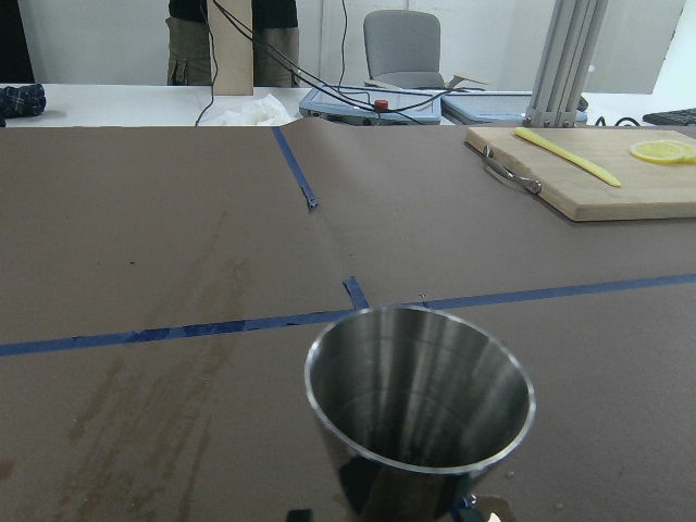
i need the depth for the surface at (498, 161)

Roughly 58.2 cm

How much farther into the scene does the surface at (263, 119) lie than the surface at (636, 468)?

Roughly 71.6 cm

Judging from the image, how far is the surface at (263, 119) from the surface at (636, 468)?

Roughly 85.7 cm

